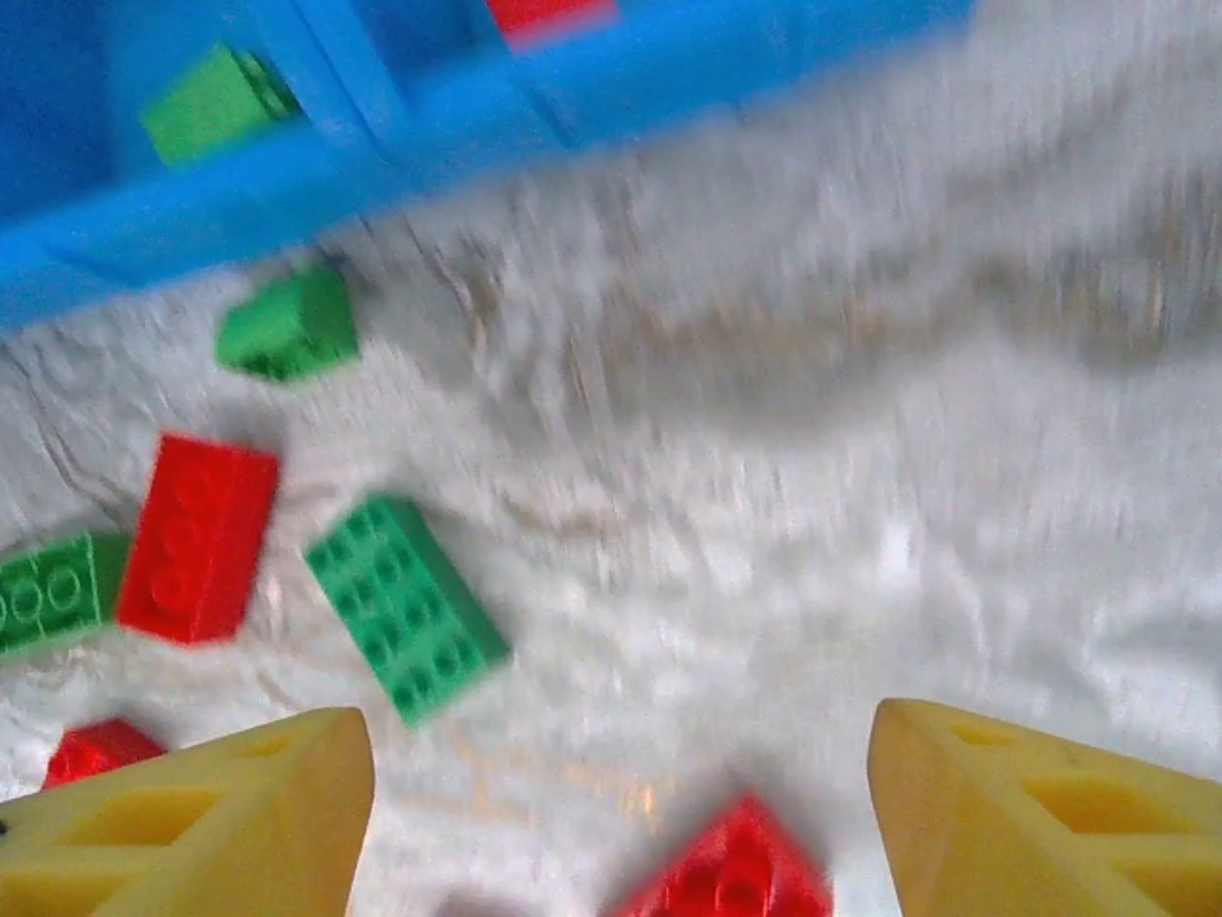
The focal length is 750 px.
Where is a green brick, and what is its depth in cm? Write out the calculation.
Pixel: (426, 639)
Edges: (347, 518), (461, 690)
Apparent size = √((461 - 347)² + (690 - 518)²) = 206 px
Physical size ≈ 6.1 cm
Distance = focal length × physical size / apparent size = 750 × 6.1 / 206 = 22.2 cm
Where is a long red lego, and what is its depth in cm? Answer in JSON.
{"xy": [90, 749], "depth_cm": 23.9}
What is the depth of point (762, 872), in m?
0.183
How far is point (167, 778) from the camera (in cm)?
7.2
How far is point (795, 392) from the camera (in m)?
0.213
